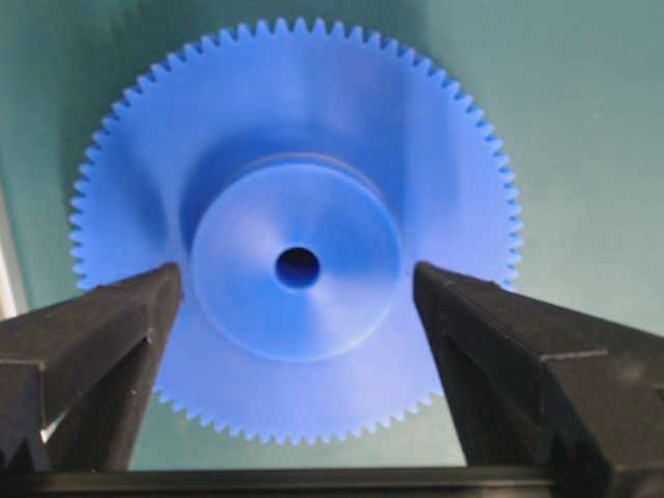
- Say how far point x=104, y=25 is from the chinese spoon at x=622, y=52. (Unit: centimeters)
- No chinese spoon in view, so I can't say.
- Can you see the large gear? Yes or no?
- Yes.
